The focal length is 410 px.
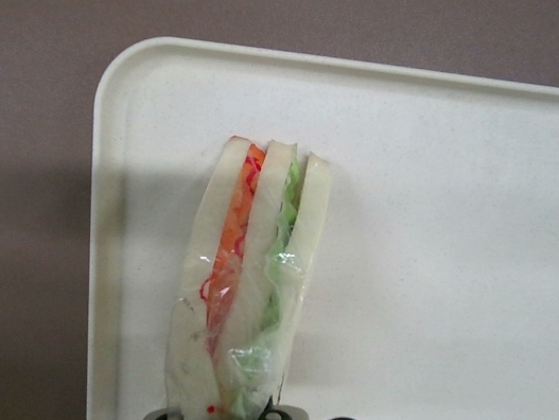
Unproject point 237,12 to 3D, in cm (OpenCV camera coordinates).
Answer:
(-2.0, -9.2, 19.5)

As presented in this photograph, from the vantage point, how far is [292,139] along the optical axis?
0.201 meters

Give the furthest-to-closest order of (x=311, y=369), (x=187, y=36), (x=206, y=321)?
1. (x=311, y=369)
2. (x=187, y=36)
3. (x=206, y=321)

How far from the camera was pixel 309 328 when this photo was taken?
8.43 inches

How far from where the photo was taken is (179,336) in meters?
0.125

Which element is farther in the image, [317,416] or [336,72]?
[317,416]

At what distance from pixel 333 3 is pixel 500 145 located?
0.106 m

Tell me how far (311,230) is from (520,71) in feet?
0.436

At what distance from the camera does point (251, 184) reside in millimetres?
166

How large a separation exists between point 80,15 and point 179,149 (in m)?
0.076

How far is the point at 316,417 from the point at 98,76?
20.9cm

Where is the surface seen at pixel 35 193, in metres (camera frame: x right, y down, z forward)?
(-0.122, -0.008, 0.207)

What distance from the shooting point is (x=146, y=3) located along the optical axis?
19.5cm

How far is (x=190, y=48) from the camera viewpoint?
0.638 feet

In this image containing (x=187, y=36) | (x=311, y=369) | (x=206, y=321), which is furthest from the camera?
(x=311, y=369)

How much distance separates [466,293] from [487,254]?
2.3cm

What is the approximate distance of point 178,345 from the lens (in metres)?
0.123

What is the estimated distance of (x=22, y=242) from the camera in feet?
0.691

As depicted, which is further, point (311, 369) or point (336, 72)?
point (311, 369)

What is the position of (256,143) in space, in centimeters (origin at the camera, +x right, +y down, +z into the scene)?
(-1.1, -3.2, 20.1)

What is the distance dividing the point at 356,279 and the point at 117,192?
12.8cm

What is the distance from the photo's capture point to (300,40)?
196 mm
